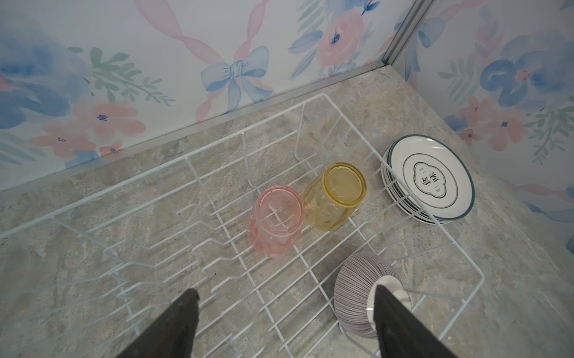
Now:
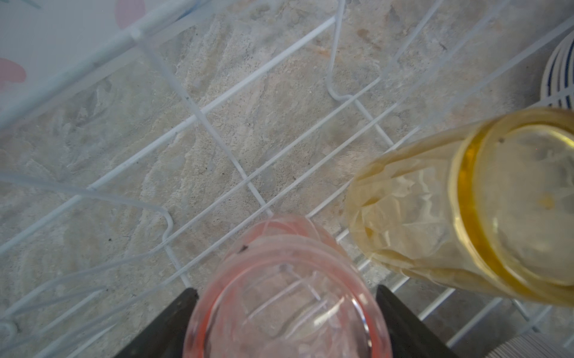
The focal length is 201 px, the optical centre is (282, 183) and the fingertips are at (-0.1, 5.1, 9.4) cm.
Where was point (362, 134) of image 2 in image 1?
[307, 174]
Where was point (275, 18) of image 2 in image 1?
[272, 122]
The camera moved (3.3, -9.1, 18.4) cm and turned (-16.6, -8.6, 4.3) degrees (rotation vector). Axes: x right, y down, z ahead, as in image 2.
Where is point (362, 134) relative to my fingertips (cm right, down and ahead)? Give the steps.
Same point in image 1: (307, 174)
Lens distortion: small, but non-square pixels can throw off triangulation
Depth ≈ 18.9 cm
Right of the camera ≈ 7.6 cm
Down from the camera ≈ -4.4 cm
Offset = (right, down, depth) - fingertips = (7.6, -4.4, 18.9) - (-0.1, 5.1, 9.4) = (7.7, -9.5, 9.5) cm
Would closing now pinch that exact spot? no
